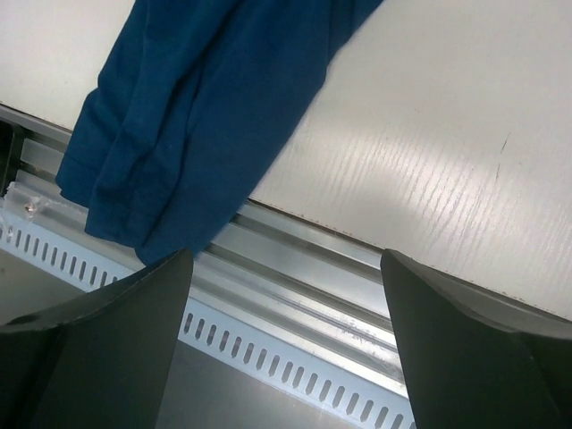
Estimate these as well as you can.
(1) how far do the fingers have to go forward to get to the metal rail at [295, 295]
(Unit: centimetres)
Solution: 4.0
